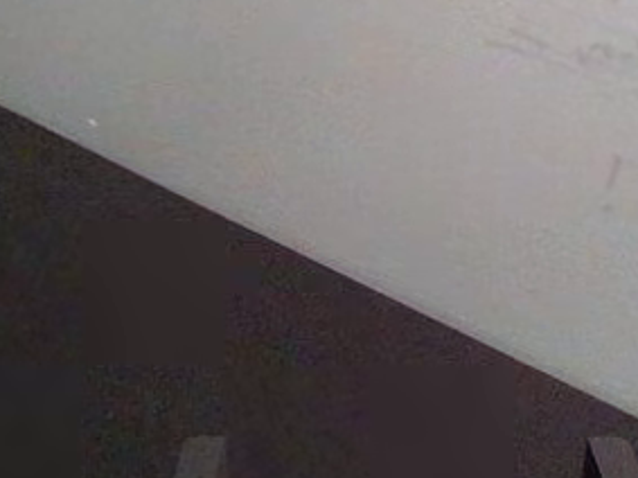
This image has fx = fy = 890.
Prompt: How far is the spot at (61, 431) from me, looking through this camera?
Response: 0.309 m

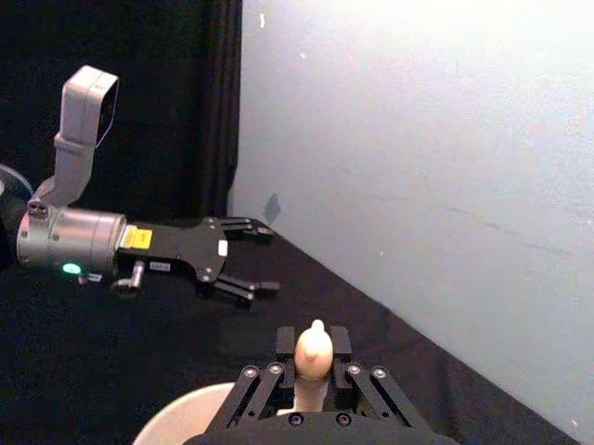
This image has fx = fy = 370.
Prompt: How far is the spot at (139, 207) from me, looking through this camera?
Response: 0.934 m

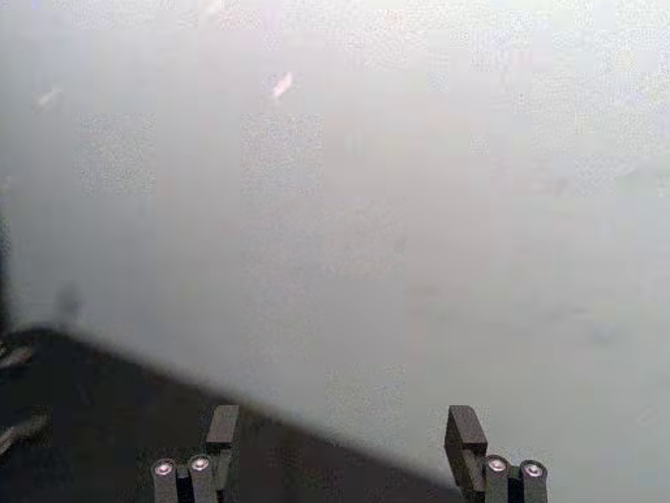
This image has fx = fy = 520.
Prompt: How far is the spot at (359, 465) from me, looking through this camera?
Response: 0.486 m

